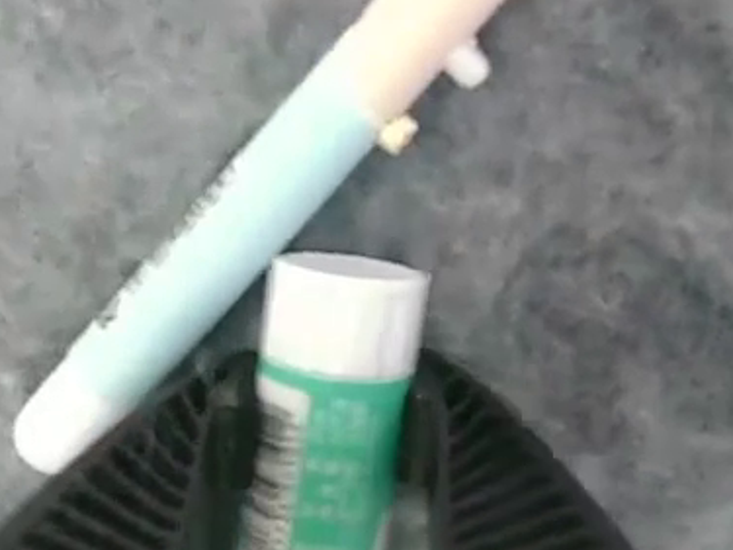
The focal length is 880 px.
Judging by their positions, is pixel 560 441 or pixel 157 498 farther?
pixel 560 441

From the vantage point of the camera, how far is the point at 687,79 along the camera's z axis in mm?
120

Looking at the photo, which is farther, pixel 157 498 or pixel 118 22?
pixel 118 22

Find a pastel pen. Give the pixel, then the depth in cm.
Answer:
(352, 122), 11.2 cm

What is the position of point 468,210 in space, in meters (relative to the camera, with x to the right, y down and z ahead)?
(0.014, -0.009, 0.123)

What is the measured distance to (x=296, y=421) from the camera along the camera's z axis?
112 millimetres

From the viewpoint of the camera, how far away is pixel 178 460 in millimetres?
106

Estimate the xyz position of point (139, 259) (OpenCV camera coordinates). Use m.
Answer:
(-0.032, -0.002, 0.124)

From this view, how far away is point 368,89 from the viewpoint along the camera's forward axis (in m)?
0.111

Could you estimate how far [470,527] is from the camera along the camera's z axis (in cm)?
9.7

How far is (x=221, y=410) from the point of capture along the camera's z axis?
0.110 metres

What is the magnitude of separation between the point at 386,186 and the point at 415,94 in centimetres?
1.4

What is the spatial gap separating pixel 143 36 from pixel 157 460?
57 mm

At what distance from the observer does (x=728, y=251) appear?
0.403 ft

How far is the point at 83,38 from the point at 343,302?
53 millimetres

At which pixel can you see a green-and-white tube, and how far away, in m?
(319, 455), 0.112 m

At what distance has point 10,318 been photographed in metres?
0.126

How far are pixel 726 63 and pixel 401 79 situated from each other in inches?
1.80

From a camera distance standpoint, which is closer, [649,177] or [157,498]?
[157,498]
